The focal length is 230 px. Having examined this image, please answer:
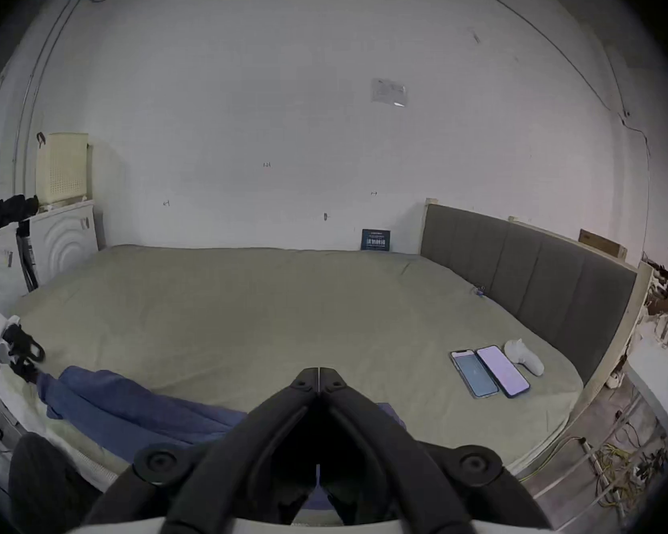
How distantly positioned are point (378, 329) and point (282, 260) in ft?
2.03

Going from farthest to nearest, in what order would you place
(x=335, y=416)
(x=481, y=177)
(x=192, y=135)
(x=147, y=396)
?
(x=481, y=177), (x=192, y=135), (x=147, y=396), (x=335, y=416)

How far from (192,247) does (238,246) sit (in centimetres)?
30.5

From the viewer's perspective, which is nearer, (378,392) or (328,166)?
(378,392)

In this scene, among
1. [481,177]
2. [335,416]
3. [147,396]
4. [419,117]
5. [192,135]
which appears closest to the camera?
[335,416]

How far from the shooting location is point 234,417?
291 millimetres

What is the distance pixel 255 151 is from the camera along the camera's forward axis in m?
1.09

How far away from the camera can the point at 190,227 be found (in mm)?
1166

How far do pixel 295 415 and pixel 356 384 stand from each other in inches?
14.79

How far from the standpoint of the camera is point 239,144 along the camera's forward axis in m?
1.06

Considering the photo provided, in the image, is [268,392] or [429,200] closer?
[268,392]

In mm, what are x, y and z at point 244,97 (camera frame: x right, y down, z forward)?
(-480, -942, 969)

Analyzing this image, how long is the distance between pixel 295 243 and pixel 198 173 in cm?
70.8

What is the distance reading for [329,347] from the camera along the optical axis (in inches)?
19.40

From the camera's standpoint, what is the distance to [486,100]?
1.11 metres

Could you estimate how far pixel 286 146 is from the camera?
110.8cm

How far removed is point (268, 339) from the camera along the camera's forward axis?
497 millimetres

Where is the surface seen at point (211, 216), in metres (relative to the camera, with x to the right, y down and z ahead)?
(-0.701, -0.296, 1.167)

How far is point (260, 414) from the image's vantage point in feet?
0.22

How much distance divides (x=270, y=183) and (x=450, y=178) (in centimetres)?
111.2

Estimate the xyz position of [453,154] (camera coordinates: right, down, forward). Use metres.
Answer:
(0.780, -0.727, 1.235)

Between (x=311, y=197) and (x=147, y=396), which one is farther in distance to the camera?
(x=311, y=197)

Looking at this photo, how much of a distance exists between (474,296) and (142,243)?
5.981 ft
